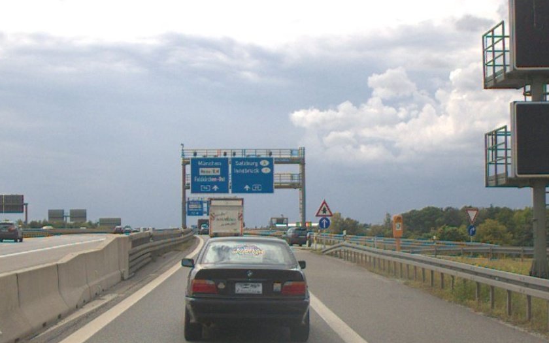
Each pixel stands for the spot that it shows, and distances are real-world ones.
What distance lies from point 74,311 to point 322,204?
5052 centimetres

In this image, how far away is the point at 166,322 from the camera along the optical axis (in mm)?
16612

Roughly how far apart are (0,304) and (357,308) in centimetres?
869

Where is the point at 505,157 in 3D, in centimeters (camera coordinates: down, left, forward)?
(-31, -519, 2385)

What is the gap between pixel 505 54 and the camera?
2393 cm

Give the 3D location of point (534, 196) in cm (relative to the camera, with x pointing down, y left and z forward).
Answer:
(55, -578, 2361)

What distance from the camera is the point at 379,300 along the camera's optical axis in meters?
21.9

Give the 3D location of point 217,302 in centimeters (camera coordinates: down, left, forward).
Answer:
(150, 68, 1261)

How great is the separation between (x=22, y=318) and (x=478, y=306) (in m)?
10.3

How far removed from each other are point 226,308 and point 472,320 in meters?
6.74

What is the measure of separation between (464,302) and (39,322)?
1035cm

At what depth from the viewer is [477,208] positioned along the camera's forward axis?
240 feet

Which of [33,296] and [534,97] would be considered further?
[534,97]

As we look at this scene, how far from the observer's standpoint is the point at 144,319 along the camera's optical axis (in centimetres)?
1712

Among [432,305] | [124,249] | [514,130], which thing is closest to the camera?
[432,305]

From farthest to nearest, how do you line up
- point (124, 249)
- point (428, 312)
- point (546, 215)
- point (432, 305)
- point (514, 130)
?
point (124, 249) > point (546, 215) > point (514, 130) > point (432, 305) > point (428, 312)

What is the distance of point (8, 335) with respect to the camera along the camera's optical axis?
1283 cm

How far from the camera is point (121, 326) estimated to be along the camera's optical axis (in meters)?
15.8

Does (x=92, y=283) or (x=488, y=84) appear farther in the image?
(x=488, y=84)

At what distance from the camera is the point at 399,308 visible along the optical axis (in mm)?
20057

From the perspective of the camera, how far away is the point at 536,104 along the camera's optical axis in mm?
23383

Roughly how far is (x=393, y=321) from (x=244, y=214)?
163 feet
